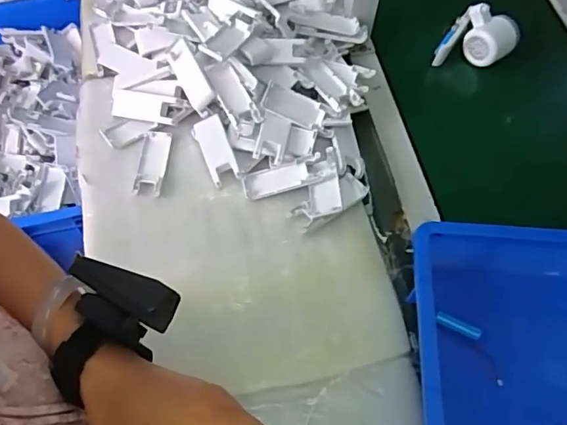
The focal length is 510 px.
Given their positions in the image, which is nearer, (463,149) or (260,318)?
(260,318)

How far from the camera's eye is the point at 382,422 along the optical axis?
0.532 meters

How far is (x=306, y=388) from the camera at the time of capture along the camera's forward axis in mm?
538

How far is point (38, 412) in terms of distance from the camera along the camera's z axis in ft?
0.870

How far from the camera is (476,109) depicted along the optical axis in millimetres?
930

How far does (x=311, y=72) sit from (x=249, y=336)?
368 millimetres

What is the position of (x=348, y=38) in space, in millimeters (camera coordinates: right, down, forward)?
(89, -250, 758)

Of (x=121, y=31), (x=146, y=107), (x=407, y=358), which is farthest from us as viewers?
(x=121, y=31)

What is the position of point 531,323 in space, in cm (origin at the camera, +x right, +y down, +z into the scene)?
(27.0, 12.4, 59.3)

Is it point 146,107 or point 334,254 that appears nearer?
point 334,254

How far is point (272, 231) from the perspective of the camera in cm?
62.9

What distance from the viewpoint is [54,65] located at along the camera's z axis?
3.083 ft

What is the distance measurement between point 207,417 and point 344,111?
0.500 metres

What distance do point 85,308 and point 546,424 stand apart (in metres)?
0.484

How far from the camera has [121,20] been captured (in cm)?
78.9

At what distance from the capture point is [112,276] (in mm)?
316

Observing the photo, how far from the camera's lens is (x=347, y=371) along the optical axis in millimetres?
551

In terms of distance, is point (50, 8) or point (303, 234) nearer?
point (303, 234)

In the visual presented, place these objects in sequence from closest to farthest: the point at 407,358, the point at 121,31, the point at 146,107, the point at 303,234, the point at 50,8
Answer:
1. the point at 407,358
2. the point at 303,234
3. the point at 146,107
4. the point at 121,31
5. the point at 50,8

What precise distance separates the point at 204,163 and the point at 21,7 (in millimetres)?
578

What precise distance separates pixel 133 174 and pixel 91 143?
0.084 metres

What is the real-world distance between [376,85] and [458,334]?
1.225 ft

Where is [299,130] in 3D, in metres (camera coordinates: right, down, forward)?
(0.017, -0.107, 0.678)
